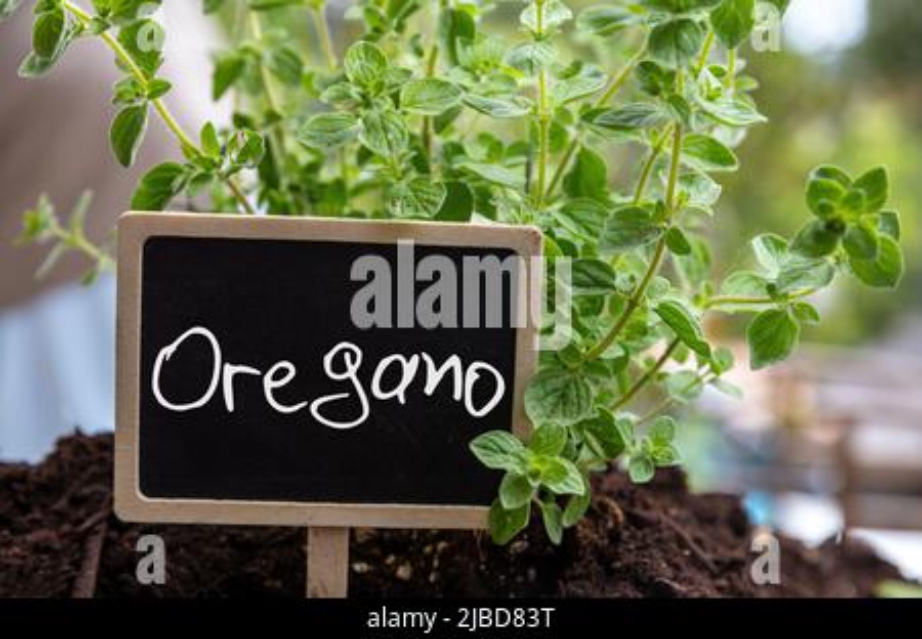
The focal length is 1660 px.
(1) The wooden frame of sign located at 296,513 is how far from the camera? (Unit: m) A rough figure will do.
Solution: Roughly 0.41 metres.
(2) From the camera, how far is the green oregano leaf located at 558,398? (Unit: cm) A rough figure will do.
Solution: Around 40 centimetres.
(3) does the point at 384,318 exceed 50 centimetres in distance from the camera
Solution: no
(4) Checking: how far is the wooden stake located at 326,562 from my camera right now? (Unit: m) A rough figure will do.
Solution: The camera is 0.41 metres from the wooden stake located at 326,562.
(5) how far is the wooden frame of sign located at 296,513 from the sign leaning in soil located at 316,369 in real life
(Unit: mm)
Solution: Somewhere around 36 millimetres.
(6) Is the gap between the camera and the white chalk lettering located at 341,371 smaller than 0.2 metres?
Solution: no
